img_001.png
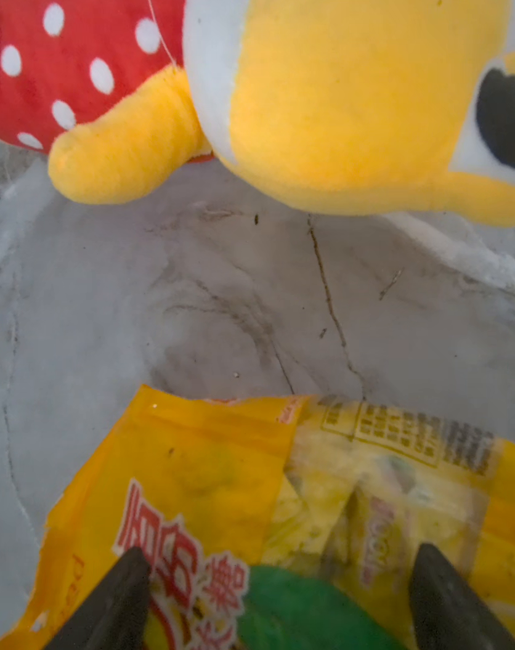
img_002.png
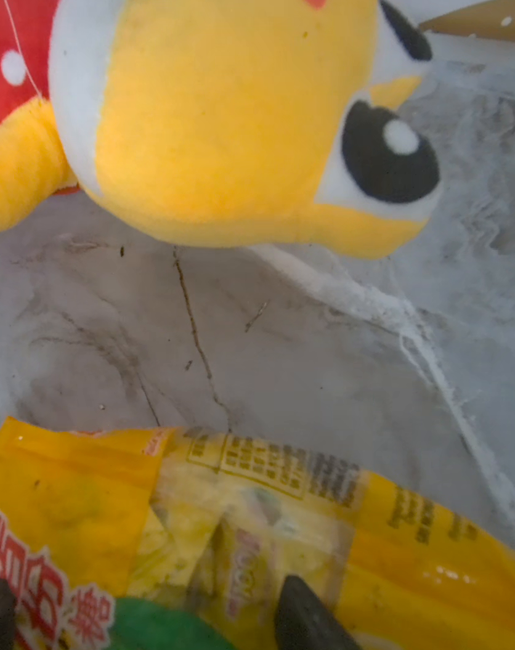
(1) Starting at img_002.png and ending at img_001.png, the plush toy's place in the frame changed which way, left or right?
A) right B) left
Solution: A
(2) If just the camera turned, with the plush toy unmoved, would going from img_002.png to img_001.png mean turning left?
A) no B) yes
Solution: B
